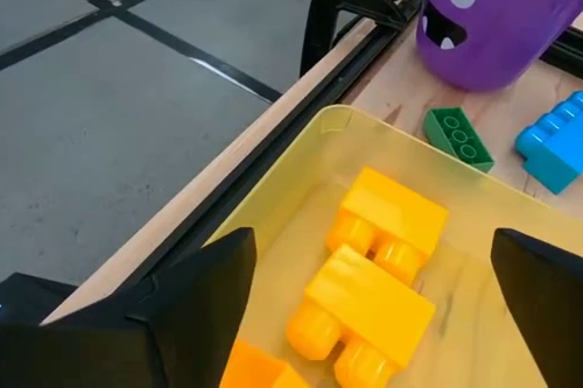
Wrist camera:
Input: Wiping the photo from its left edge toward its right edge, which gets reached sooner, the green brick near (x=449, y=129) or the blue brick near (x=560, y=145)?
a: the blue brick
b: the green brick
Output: b
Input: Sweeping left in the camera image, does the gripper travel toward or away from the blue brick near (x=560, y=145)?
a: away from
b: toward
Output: a
